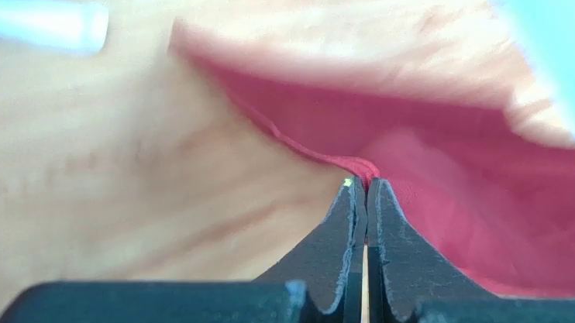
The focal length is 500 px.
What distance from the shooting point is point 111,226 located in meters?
0.48

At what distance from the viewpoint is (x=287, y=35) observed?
607mm

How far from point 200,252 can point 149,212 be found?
59 mm

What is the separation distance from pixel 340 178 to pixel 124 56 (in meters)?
0.26

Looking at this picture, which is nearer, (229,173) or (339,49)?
(229,173)

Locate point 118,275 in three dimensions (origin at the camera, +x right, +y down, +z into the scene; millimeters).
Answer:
(-143, 98, 471)

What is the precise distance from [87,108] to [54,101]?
29 mm

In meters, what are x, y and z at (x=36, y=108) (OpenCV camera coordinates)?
(-0.227, -0.050, 0.500)

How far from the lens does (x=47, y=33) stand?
1.681ft

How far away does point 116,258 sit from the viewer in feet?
1.56

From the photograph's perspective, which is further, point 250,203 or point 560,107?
point 560,107

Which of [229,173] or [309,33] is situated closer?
[229,173]

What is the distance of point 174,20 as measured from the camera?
572 mm

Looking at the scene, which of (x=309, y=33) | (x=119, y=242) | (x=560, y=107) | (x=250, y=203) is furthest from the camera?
(x=560, y=107)

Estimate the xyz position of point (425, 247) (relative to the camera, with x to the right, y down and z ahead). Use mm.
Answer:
(26, 16, 92)

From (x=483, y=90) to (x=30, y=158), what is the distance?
0.54m

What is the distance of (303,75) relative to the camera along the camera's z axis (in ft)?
1.95

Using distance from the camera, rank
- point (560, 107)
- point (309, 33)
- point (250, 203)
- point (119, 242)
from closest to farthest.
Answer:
1. point (119, 242)
2. point (250, 203)
3. point (309, 33)
4. point (560, 107)

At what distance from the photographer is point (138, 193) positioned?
49.9cm

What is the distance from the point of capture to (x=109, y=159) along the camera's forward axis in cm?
50.3

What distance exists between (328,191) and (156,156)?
179mm

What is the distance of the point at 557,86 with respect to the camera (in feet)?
2.36

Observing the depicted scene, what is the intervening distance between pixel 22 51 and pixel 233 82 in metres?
0.20
